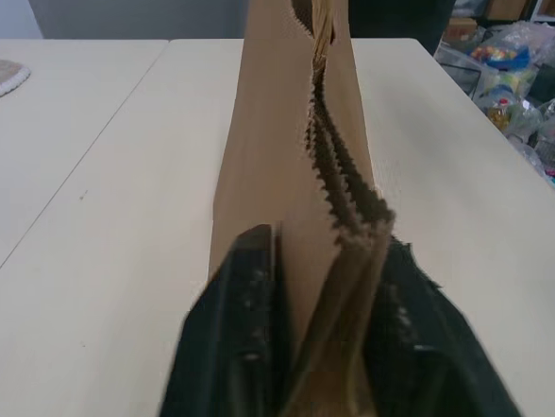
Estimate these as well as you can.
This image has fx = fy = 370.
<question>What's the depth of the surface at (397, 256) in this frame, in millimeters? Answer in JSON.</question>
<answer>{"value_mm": 69}</answer>
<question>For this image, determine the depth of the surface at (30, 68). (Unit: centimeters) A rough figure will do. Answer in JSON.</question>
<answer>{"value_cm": 49}</answer>
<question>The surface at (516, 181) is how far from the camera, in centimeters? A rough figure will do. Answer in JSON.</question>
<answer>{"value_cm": 30}</answer>
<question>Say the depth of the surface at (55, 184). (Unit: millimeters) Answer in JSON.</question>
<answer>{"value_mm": 301}</answer>
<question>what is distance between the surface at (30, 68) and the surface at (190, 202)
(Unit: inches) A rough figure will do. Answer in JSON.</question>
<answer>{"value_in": 15}</answer>
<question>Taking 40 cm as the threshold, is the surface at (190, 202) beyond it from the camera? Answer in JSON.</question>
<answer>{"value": false}</answer>
